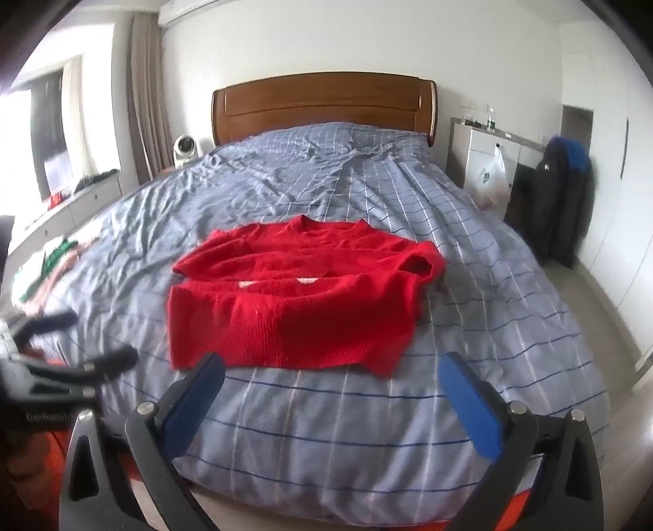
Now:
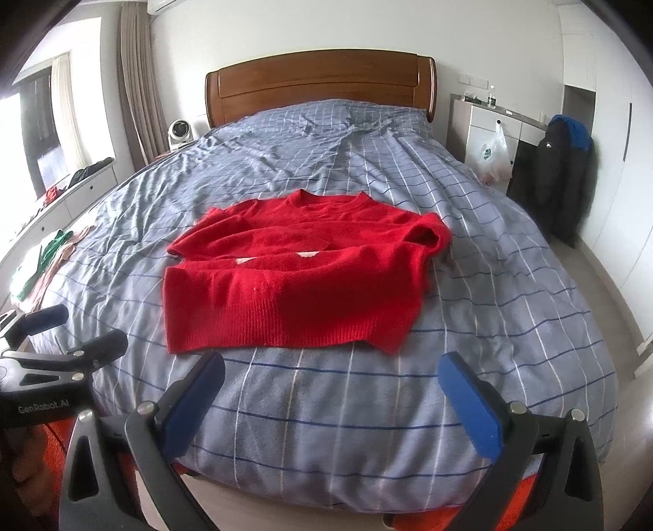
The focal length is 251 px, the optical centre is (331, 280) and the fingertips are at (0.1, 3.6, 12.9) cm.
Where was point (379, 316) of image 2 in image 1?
[373, 341]
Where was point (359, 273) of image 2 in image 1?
[356, 300]
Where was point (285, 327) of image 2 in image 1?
[284, 349]
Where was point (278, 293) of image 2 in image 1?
[279, 317]
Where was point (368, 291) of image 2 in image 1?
[363, 317]
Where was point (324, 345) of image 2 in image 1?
[321, 367]
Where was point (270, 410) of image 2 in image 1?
[268, 425]
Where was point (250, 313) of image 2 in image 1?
[251, 335]
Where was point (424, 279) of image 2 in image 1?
[417, 306]
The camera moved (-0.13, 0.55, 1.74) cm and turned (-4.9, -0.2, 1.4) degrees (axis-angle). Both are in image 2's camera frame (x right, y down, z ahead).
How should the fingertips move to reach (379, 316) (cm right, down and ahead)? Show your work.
In image 1: (373, 341)
Lens distortion: small
With the camera's turn undone = (373, 341) rotated by (4.9, 0.2, -1.4) degrees = (374, 318)
Parallax in x = 374 − 379 = -5 px, too small to triangulate
Depth ≈ 25.4 cm
Right of the camera = (x − centre x) × depth / focal length = (379 − 331) × 25.4 / 251 = 4.9 cm
Down from the camera = (y − centre y) × depth / focal length = (316 − 280) × 25.4 / 251 = 3.6 cm
From the fingertips = (right, down, depth) − fingertips = (4.9, 3.6, 25.4) − (0.1, 3.6, 12.9) = (4.8, 0.0, 12.5) cm
Between the fingers? no
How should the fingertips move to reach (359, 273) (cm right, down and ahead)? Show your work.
In image 1: (356, 300)
Lens distortion: small
With the camera's turn undone = (356, 300) rotated by (4.9, 0.2, -1.4) degrees = (357, 278)
Parallax in y = 278 − 273 = 5 px, too small to triangulate
Depth ≈ 26.4 cm
Right of the camera = (x − centre x) × depth / focal length = (359 − 331) × 26.4 / 251 = 2.9 cm
Down from the camera = (y − centre y) × depth / focal length = (273 − 280) × 26.4 / 251 = -0.7 cm
From the fingertips = (right, down, depth) − fingertips = (2.9, -0.7, 26.4) − (0.1, 3.6, 12.9) = (2.8, -4.3, 13.5) cm
Between the fingers? no
